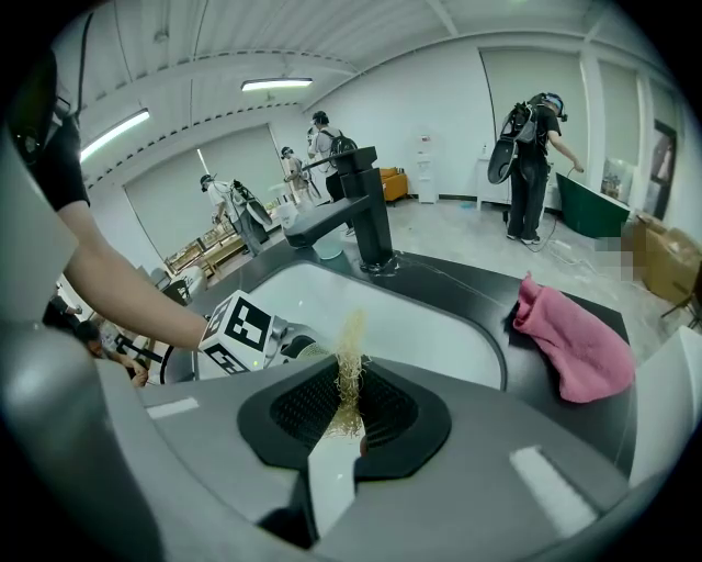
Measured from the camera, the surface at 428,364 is 15.8 centimetres away.
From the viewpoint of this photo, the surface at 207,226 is 295.6 centimetres away.
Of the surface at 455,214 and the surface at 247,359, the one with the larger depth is the surface at 455,214.
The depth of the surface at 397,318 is 21.9 centimetres.
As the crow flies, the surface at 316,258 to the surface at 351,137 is 408.3 centimetres.
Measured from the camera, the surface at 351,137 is 310.0 centimetres away.
